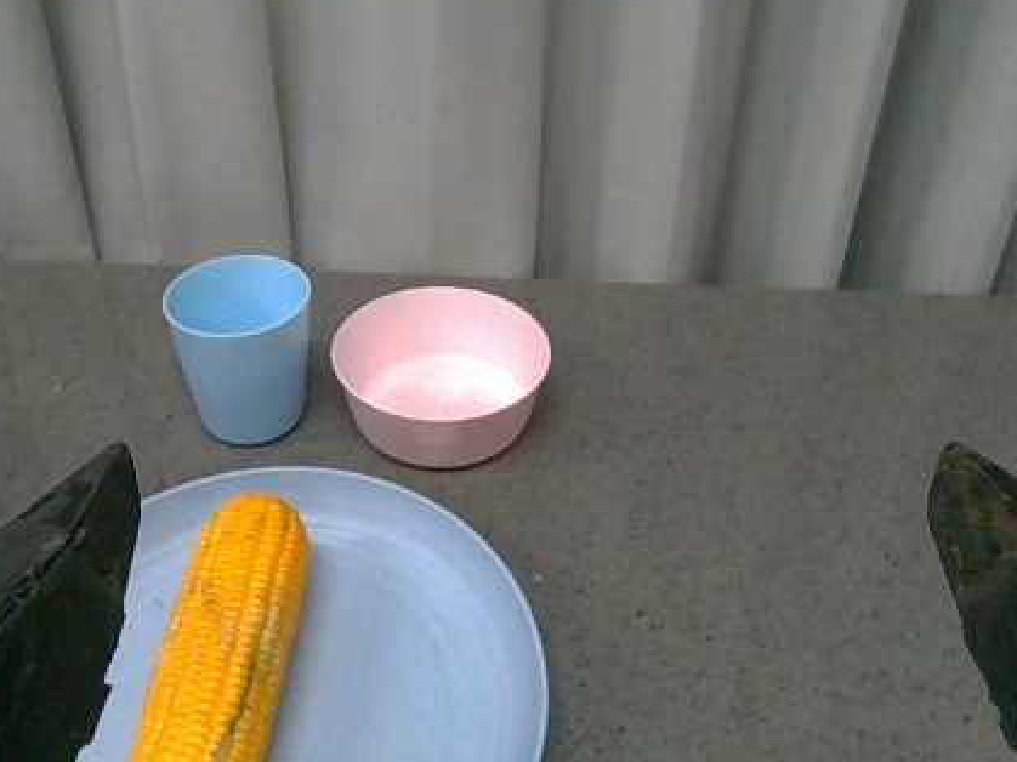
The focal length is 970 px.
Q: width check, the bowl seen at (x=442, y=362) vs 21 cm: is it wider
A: nope
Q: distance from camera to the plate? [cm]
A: 39.3
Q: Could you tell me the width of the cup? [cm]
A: 6.6
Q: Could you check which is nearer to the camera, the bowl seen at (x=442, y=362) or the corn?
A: corn
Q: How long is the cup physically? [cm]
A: 10.4
